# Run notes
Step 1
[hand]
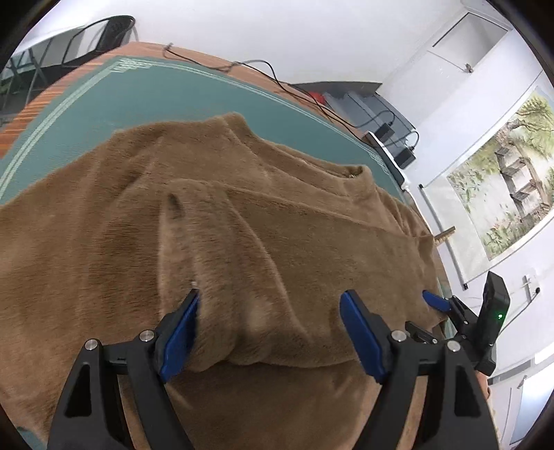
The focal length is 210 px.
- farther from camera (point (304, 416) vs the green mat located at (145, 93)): the green mat located at (145, 93)
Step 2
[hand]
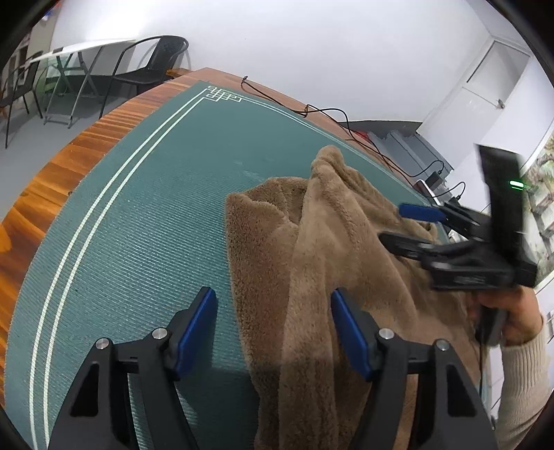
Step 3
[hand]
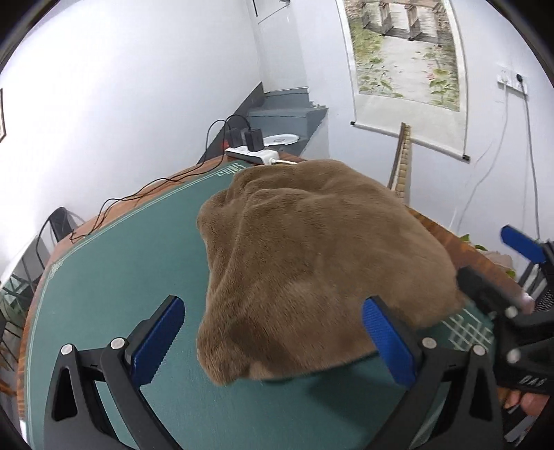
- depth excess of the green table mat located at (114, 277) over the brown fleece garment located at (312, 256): 15 centimetres
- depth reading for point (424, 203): 100 centimetres
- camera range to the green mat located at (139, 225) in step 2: 13 centimetres
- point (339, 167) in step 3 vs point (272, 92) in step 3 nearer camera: point (339, 167) in step 3
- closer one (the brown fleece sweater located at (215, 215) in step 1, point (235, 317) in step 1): point (235, 317) in step 1
